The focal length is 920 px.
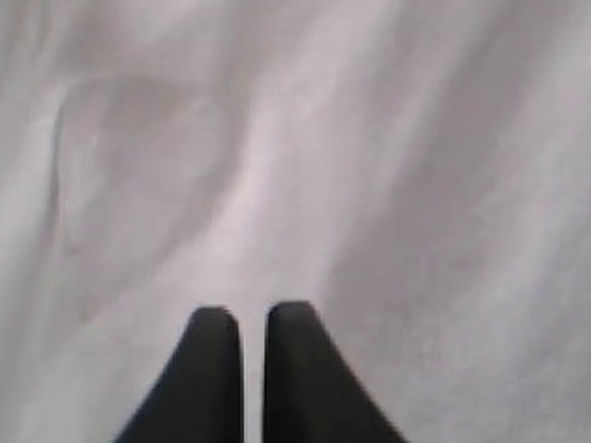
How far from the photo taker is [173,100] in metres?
0.154

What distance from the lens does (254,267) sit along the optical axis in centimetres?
15.3

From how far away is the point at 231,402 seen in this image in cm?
9.3

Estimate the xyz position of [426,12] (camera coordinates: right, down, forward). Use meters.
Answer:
(0.020, -0.032, 0.138)

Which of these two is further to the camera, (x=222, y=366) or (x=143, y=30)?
(x=143, y=30)

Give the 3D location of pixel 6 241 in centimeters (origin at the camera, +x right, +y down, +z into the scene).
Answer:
(-5.4, 0.4, 17.3)

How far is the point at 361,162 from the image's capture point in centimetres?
14.4

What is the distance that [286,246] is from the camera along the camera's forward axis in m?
0.150

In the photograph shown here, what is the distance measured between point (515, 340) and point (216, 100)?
5.9cm

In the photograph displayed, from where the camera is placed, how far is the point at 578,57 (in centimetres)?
12.8

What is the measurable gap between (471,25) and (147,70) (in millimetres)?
55

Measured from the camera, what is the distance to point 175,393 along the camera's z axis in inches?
3.68

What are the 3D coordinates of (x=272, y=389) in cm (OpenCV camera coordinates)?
(-0.2, 1.7, 9.6)

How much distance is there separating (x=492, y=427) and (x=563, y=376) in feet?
0.045

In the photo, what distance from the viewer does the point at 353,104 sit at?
144 millimetres

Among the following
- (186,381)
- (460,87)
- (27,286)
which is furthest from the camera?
(27,286)

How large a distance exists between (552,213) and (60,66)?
87 mm

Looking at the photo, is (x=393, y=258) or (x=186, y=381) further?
(x=393, y=258)

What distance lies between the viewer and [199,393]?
9.3 cm

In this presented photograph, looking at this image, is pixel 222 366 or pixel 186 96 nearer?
pixel 222 366

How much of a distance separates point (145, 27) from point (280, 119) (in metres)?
0.029

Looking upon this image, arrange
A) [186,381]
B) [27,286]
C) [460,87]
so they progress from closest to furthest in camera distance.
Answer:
[186,381] < [460,87] < [27,286]

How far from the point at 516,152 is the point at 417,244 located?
0.81 inches
